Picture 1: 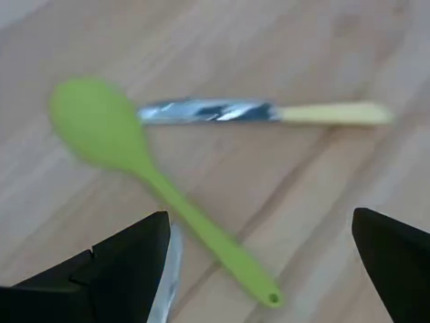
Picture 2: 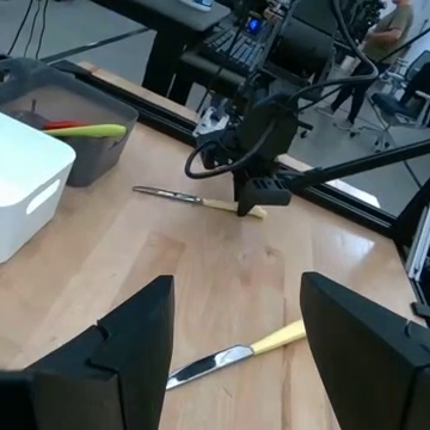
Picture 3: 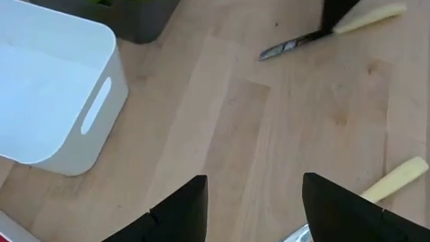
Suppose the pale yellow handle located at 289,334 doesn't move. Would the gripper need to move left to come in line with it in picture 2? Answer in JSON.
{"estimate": false}
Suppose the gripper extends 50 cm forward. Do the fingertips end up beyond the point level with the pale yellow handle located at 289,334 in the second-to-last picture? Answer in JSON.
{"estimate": true}
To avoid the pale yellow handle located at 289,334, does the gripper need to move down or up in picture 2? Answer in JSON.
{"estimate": "up"}
